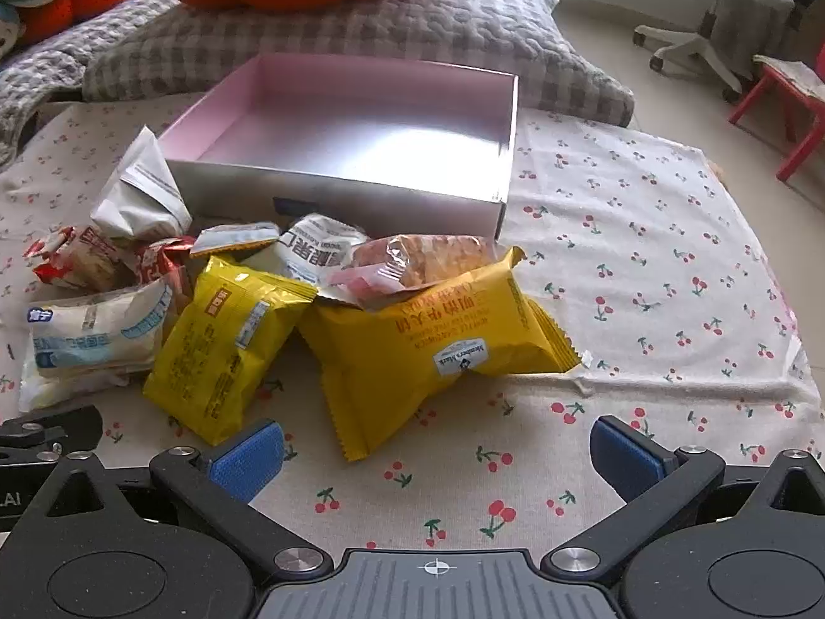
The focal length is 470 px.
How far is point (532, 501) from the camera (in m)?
0.20
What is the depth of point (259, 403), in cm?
21.6
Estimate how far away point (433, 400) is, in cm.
22.7
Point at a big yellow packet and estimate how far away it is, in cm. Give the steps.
Pixel: (382, 361)
Opposite edges: (322, 387), (529, 298)
Span in pixels = sqrt((529 - 322)**2 + (387 - 298)**2) = 225 px
Physical span ~ 10.4 cm
Depth = focal length * physical span / span in pixels = 470 * 10.4 / 225 = 21.7 cm
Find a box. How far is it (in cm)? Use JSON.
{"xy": [385, 147], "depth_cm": 36.1}
